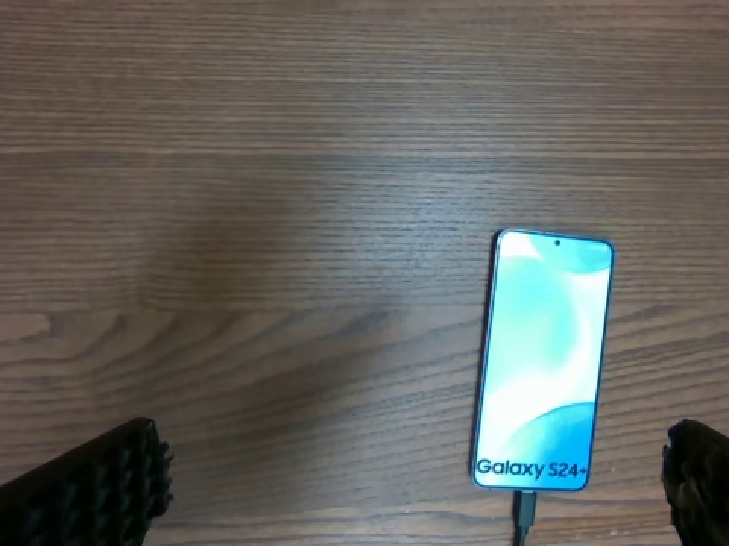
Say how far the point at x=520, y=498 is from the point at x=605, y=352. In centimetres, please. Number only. 10.5
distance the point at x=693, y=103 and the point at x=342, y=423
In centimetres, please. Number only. 30.0
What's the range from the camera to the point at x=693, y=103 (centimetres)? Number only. 30.1
